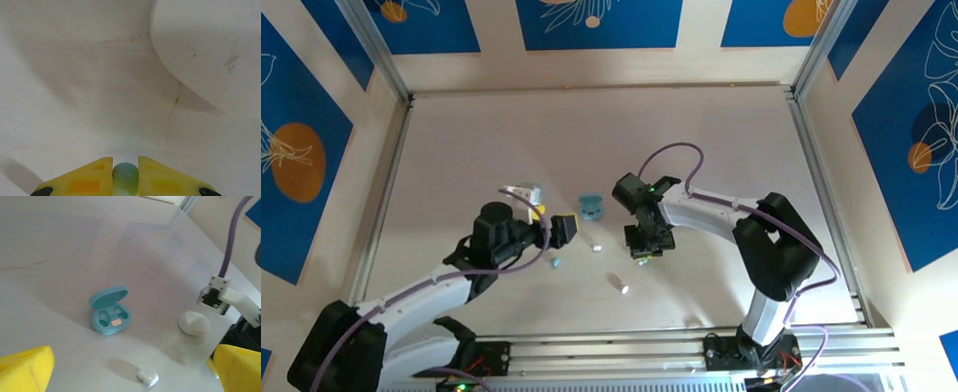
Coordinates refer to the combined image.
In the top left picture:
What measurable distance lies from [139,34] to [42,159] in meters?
0.098

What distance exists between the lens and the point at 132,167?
0.092m

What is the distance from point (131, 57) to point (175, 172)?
0.052m

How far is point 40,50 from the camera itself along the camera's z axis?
0.085 meters

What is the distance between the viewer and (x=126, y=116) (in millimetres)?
99

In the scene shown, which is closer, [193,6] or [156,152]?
[193,6]

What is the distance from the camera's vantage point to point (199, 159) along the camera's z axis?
11.0cm

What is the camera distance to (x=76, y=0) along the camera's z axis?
7.5cm

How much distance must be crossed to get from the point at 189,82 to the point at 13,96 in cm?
8.9

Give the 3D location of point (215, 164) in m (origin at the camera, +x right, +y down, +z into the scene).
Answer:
(0.050, 0.039, 0.111)

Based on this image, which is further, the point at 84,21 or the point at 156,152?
the point at 156,152

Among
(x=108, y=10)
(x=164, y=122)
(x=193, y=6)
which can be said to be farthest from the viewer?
(x=164, y=122)

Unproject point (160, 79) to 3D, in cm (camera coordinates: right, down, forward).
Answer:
(1.4, -0.9, 8.8)

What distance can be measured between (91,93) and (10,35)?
45mm

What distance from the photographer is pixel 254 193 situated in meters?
0.120

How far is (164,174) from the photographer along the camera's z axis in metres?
0.074

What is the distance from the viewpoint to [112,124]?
0.102 meters

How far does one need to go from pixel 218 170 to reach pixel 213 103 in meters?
0.068

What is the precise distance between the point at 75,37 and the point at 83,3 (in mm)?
14

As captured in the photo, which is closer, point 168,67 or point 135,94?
point 168,67

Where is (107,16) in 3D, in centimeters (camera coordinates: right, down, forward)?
(-0.9, -3.4, 7.7)

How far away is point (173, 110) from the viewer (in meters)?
0.096

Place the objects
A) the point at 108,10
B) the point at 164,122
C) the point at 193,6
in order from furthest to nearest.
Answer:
the point at 164,122
the point at 108,10
the point at 193,6
